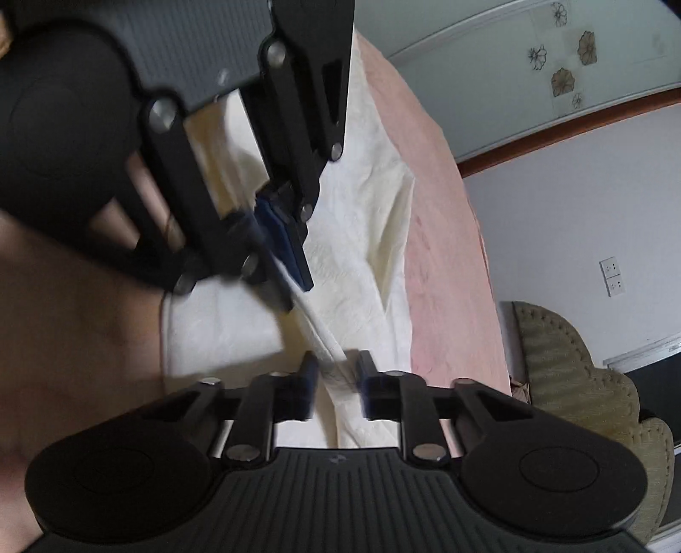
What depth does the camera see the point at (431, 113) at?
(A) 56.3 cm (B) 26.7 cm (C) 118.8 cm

C

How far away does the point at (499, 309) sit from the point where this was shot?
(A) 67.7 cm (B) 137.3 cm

B

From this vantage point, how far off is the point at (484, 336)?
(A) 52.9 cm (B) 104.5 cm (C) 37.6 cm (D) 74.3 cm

A

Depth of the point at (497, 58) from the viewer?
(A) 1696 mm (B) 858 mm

B

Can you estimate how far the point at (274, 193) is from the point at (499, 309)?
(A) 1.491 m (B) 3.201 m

A

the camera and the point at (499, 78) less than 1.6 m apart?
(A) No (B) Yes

B

